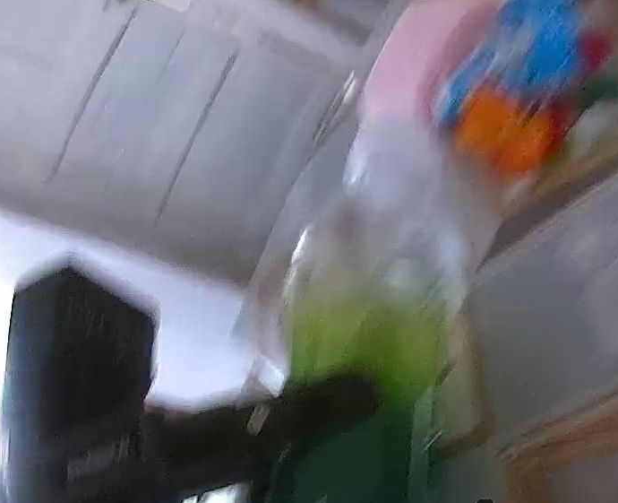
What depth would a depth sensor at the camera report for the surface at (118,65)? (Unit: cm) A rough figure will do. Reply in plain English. The camera is 179 cm from the surface at (118,65).
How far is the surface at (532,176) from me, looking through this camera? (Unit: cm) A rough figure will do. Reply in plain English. Somewhere near 23 cm.
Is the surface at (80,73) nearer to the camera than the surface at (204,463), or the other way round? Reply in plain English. The surface at (204,463) sits closer.
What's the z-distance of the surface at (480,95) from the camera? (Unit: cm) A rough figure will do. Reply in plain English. I'd say 24 cm.
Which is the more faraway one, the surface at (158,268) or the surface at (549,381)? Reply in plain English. The surface at (158,268), I'd say.
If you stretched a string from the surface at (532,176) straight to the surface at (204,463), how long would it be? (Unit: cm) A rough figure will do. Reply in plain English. 18 cm
